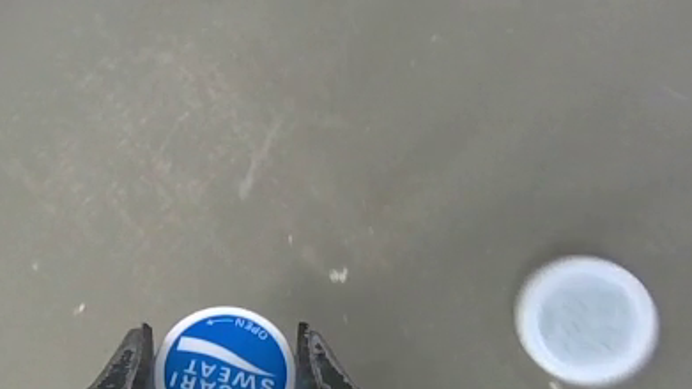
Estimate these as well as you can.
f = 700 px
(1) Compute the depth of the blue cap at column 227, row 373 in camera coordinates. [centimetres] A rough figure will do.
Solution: 13 centimetres or so.
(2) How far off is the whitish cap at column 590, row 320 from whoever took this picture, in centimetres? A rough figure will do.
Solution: About 18 centimetres from the camera.
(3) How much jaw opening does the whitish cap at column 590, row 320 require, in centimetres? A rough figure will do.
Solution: Close to 3 centimetres.
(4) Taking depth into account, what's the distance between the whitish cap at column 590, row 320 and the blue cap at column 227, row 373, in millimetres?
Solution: It's about 100 millimetres.
